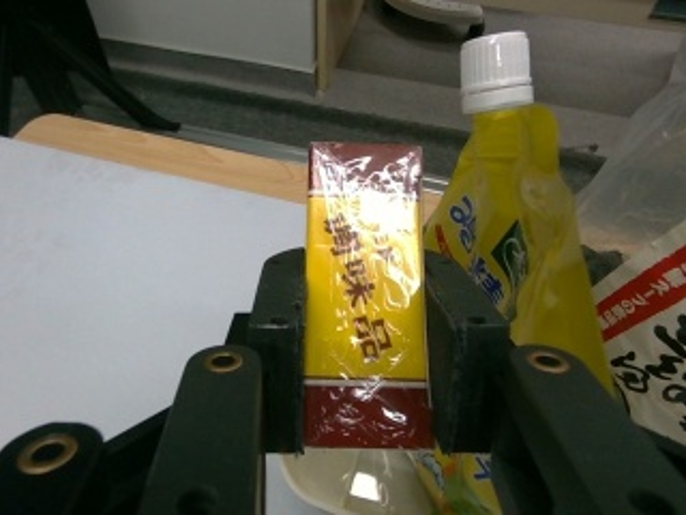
<question>Pick the farther one: point [464, 413] or the ribbed white screw cap at [498, 71]. Format: JSON</question>
<answer>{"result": "ribbed white screw cap at [498, 71]"}</answer>
<question>Which sits further from the lens, point [161, 249] or the soft yellow pouch at [506, 267]? Format: JSON</question>
<answer>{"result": "point [161, 249]"}</answer>
<question>Tell me the distance between the camera and point [71, 129]. Give it in centimetres. Format: JSON</question>
<answer>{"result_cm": 45.2}</answer>
<question>How much farther from the camera is point [82, 22] than point [46, 256]? Give it in centimetres. Format: JSON</question>
<answer>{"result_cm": 84.3}</answer>
<question>Estimate how far from the lens point [46, 301] is. Give it in centimetres. Format: JSON</question>
<answer>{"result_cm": 32.0}</answer>
<question>I need to know if point [206, 329] is closer than 60 centimeters to the camera. Format: JSON</question>
<answer>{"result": true}</answer>
